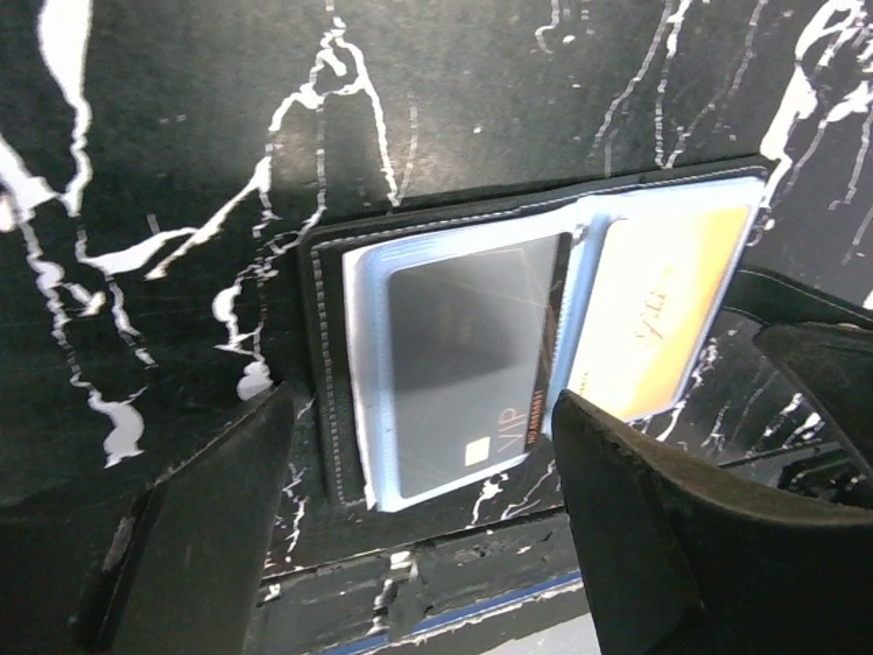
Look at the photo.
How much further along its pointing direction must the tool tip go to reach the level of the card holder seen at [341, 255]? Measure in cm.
1.3 cm
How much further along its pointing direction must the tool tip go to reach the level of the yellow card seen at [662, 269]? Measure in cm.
4.2 cm
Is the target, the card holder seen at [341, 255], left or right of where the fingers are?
left
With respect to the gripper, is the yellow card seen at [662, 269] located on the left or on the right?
right
